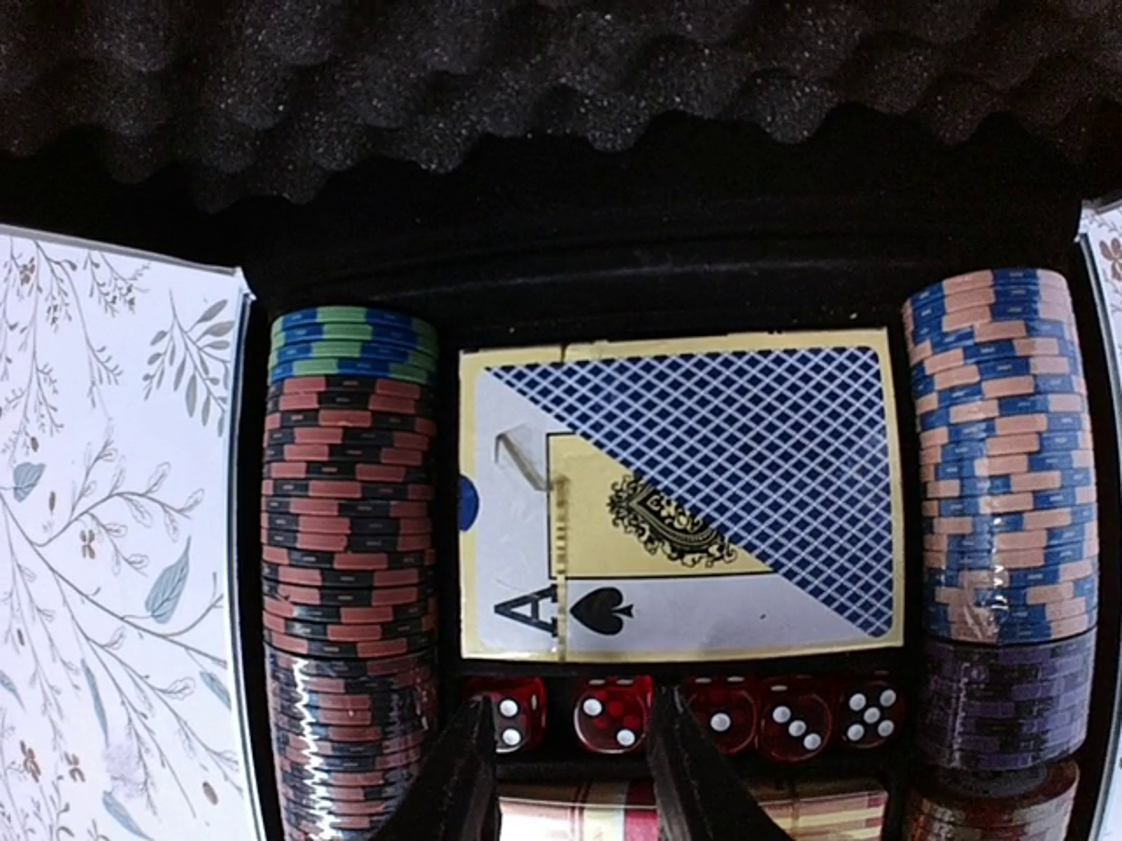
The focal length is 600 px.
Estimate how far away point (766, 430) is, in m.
0.111
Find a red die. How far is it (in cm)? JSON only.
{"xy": [609, 708], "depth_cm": 11.5}
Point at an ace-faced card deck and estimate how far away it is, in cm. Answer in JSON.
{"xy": [679, 498], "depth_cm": 11.2}
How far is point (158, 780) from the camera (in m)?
0.153
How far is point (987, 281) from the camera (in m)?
0.090
